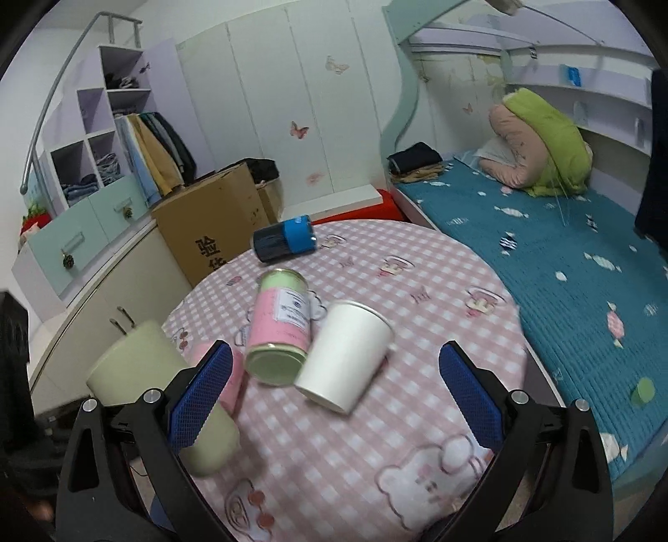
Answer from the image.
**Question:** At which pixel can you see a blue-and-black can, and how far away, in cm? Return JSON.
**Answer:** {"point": [284, 239], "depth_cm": 44.7}

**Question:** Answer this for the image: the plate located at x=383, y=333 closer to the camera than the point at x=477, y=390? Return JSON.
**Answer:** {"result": null}

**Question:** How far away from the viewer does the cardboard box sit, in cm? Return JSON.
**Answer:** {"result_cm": 103.9}

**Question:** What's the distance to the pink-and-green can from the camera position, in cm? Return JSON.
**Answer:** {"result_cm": 23.9}

